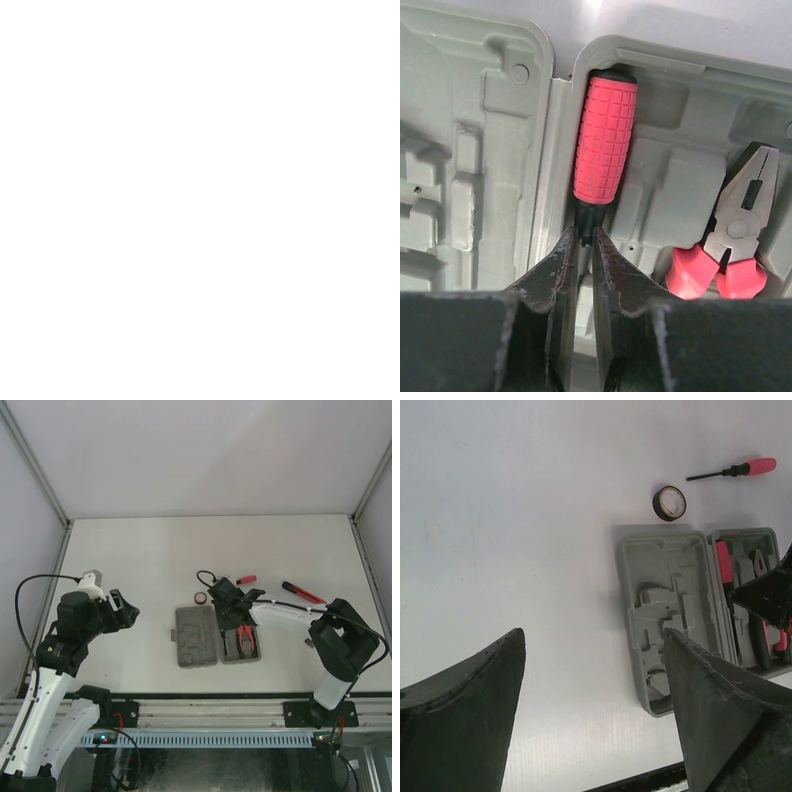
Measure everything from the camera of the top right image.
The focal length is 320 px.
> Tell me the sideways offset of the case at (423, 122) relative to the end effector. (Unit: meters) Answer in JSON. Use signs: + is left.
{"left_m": 0.080}
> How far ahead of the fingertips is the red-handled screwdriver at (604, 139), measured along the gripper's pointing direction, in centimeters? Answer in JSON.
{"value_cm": 1.4}
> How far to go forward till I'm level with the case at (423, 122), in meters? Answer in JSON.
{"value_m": 0.047}
